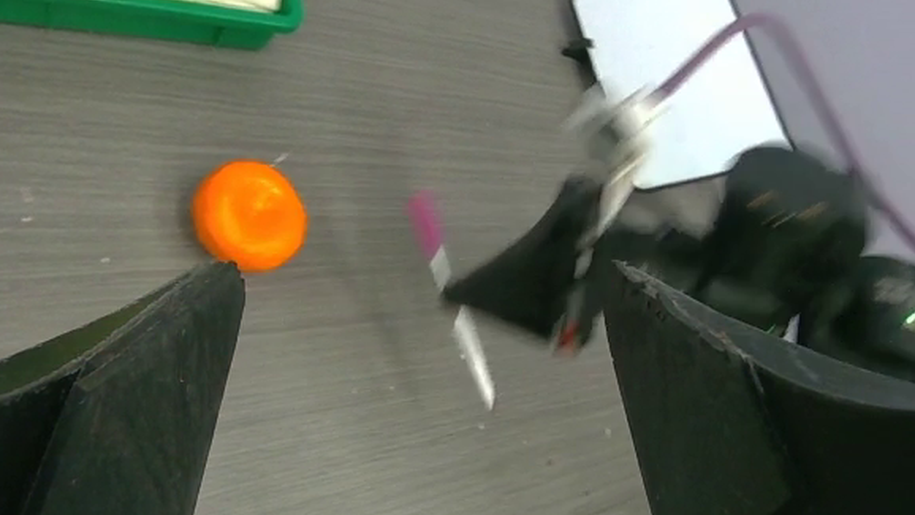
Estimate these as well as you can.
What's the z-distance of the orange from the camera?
The image puts the orange at a depth of 17.5 inches.
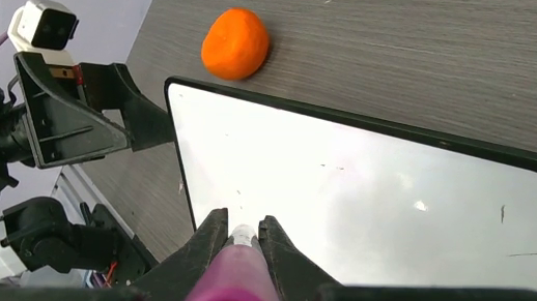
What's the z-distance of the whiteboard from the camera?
The image puts the whiteboard at a depth of 7.9 inches.
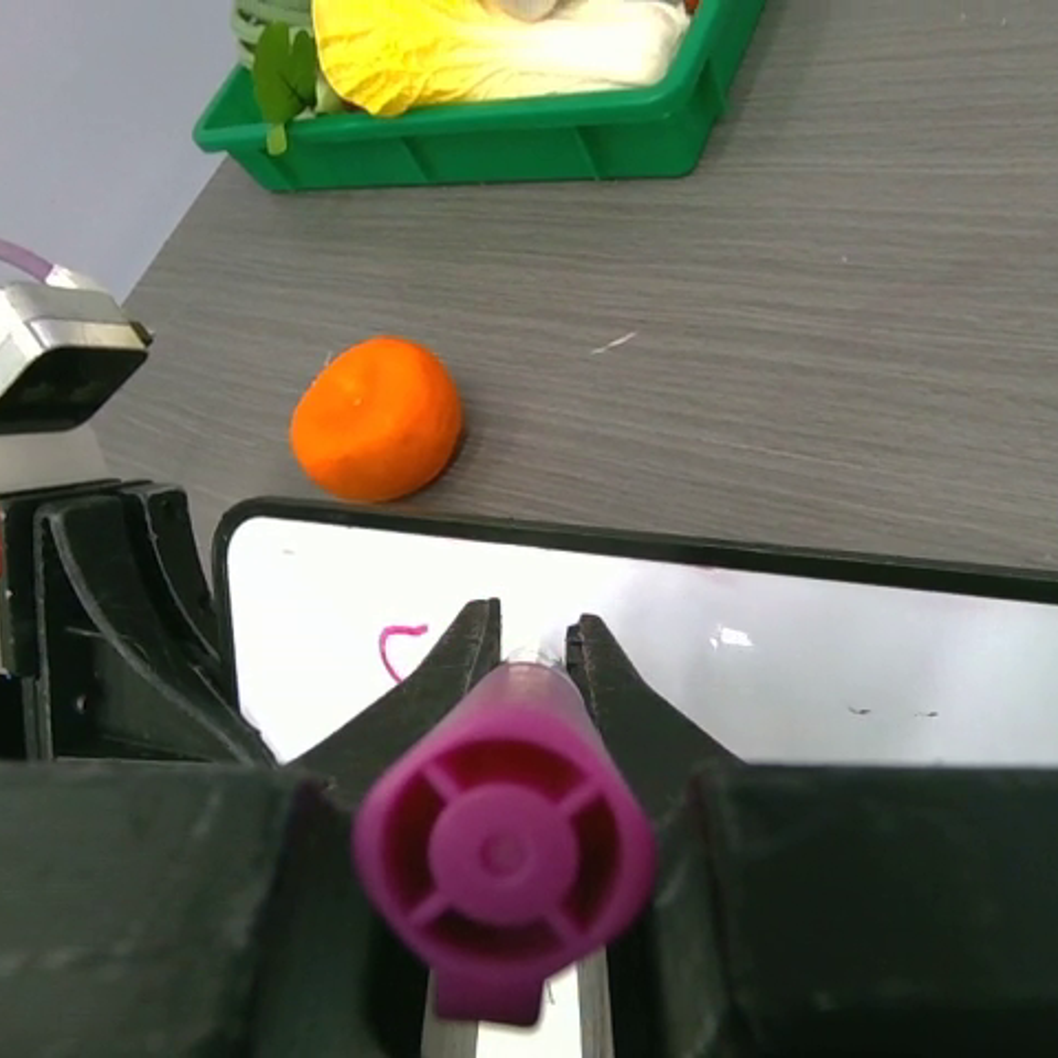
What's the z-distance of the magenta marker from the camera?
The image puts the magenta marker at a depth of 1.9 inches.
